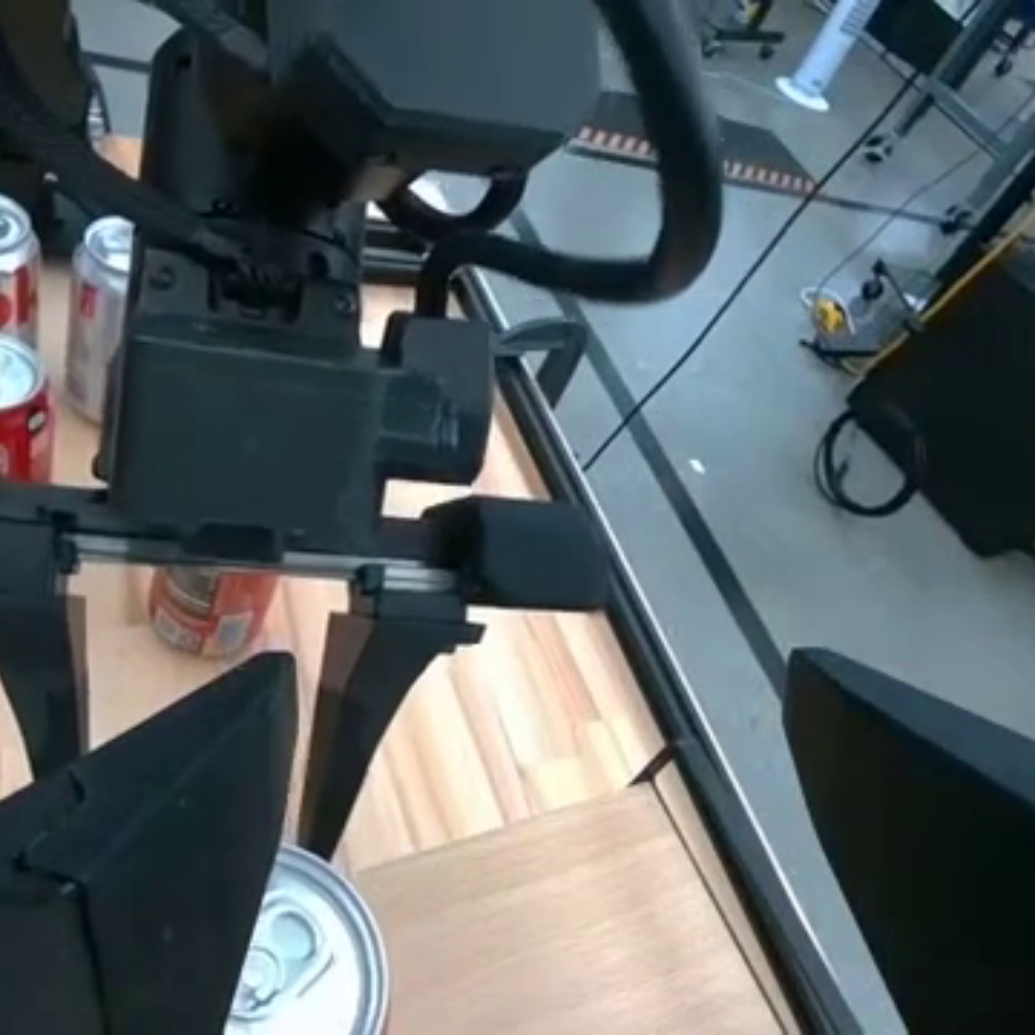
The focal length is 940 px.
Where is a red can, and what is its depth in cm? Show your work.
Position in the image: (205, 602)
Opposite edges: (147, 607), (261, 617)
Size in pixels = √((261 - 147)² + (617 - 607)²) = 114 px
Physical size ≈ 6.2 cm
Distance from the camera = focal length × physical size / size in pixels = 940 × 6.2 / 114 = 51.1 cm
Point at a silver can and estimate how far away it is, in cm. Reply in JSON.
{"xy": [104, 257], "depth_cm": 52.8}
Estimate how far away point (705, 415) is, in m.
2.441
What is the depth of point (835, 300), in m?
3.108
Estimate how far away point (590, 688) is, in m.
0.606
